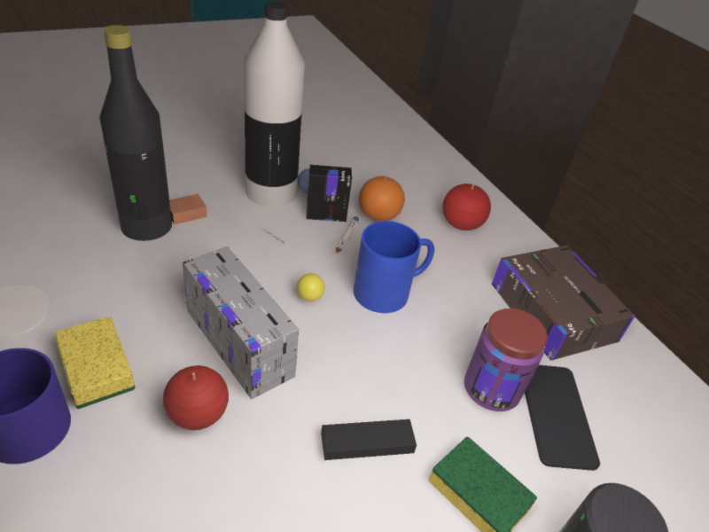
1. Estimate the camera's range to the surface at (304, 104).
[1] 1267 millimeters
[2] 595 millimeters
[1] 1267 millimeters
2. what depth is the pen seen at (346, 234) at
[1] 939 millimeters
[2] 4537 millimeters
[3] 427 millimeters
[4] 2064 millimeters
[1] 939 millimeters
3. camera to the block seen at (368, 439) distance pls
[1] 661 millimeters
[2] 1258 millimeters
[1] 661 millimeters
